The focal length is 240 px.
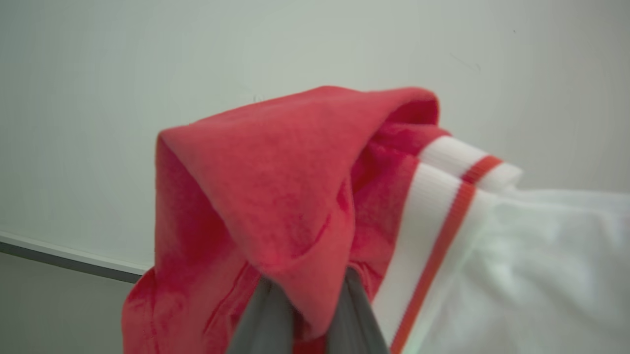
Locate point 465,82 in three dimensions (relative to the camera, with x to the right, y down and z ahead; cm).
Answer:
(32.0, -23.9, 48.8)

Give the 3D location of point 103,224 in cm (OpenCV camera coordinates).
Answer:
(-51.8, 7.1, 57.8)

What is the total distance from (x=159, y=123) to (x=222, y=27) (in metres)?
0.23

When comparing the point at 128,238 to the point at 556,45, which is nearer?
the point at 556,45

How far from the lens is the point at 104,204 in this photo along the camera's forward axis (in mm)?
557

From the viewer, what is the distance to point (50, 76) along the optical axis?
443 mm

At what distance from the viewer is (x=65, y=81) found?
1.474 feet

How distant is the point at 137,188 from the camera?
21.57 inches

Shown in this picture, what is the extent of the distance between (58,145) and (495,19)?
94.5 cm

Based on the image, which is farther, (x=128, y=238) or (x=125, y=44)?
(x=128, y=238)

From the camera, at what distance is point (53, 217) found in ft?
1.84

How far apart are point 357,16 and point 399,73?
5.31 inches

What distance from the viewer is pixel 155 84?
46.6 centimetres

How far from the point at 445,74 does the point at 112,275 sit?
3.105ft

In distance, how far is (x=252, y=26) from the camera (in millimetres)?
437

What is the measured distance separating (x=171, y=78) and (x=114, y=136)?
18.3 centimetres

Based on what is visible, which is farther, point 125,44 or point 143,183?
point 143,183

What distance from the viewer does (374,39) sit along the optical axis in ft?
1.49

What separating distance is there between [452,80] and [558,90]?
0.26m

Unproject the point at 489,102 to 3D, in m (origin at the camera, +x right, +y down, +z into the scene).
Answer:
(0.385, -0.206, 0.505)

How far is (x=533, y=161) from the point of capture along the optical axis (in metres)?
0.56
